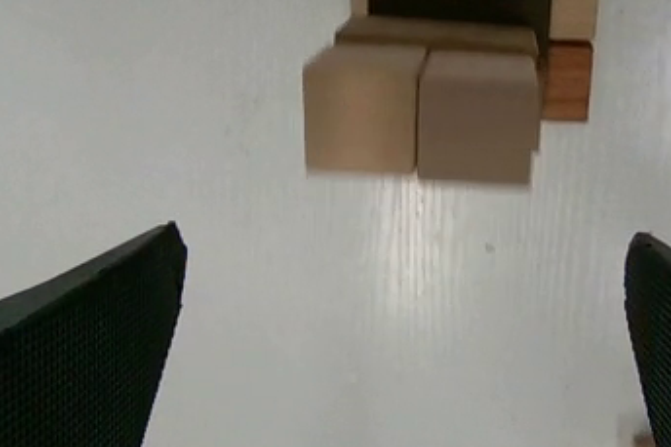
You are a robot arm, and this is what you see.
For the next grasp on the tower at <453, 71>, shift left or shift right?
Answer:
Right
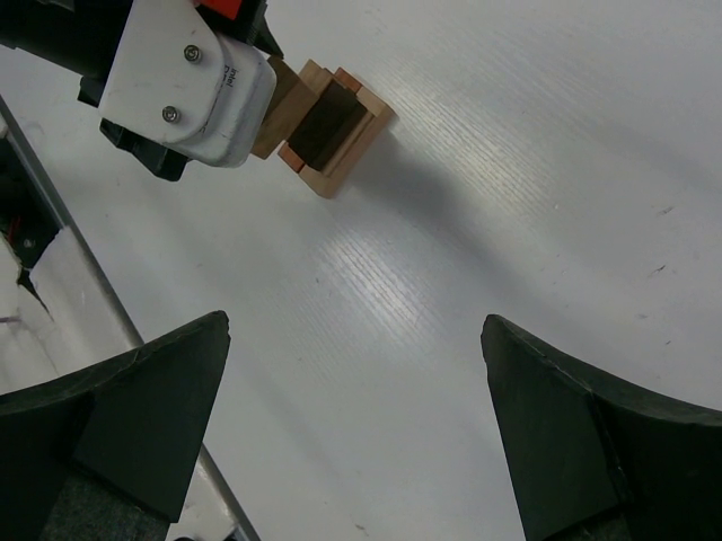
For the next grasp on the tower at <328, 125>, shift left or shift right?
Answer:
Left
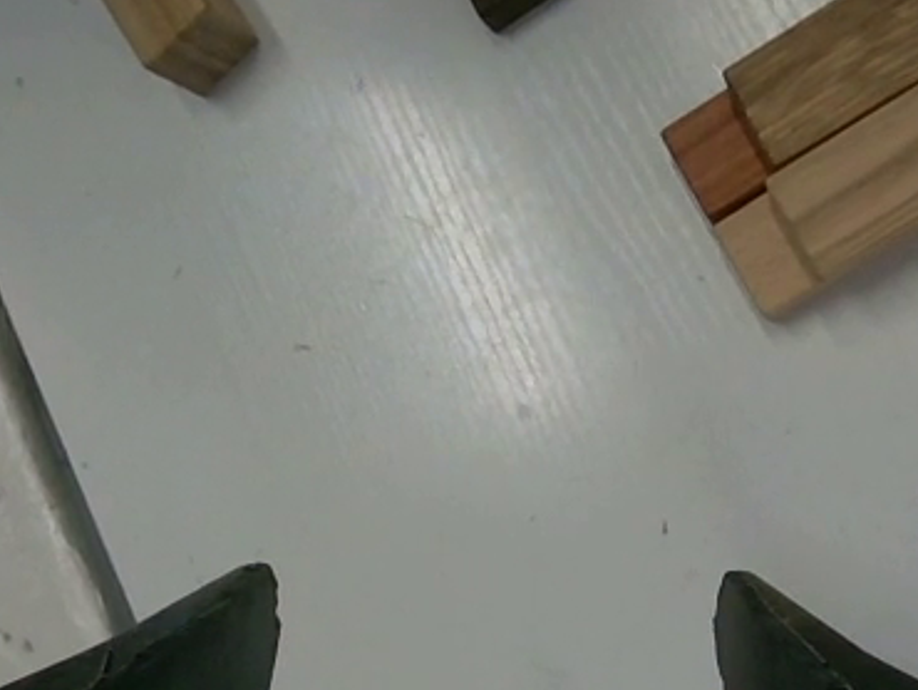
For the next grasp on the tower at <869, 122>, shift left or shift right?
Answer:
Right
